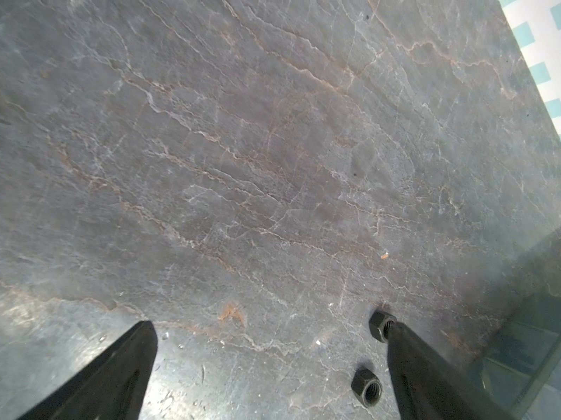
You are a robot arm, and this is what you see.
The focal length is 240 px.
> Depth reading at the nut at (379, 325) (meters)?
0.199
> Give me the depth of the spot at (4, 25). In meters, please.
0.107
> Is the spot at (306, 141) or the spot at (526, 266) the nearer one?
spot at (306, 141)
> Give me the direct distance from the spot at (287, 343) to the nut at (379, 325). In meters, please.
0.080
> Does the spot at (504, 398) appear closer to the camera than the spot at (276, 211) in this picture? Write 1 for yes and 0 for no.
0
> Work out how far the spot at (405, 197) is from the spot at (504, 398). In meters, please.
0.199
